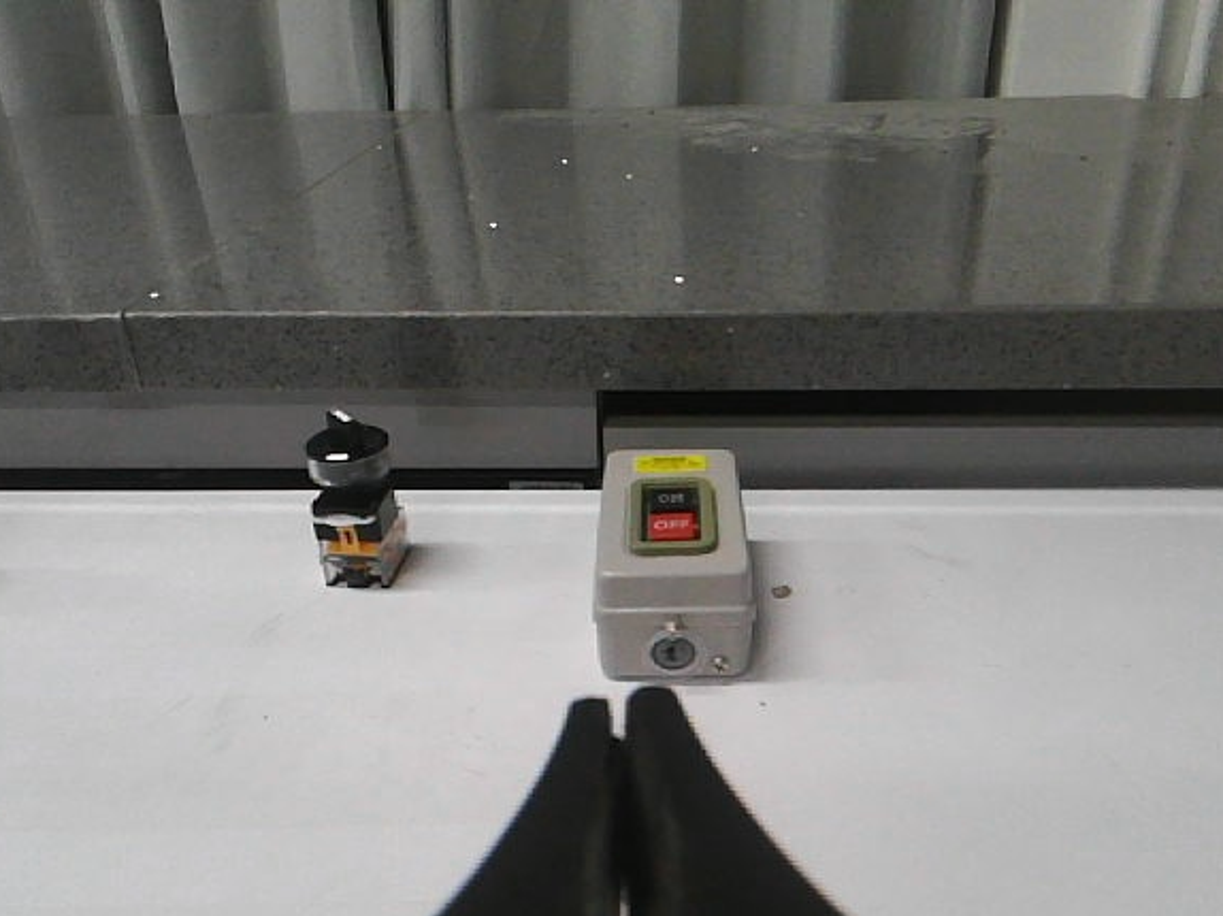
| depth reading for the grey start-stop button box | 37.6 cm |
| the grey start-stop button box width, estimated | 5.4 cm |
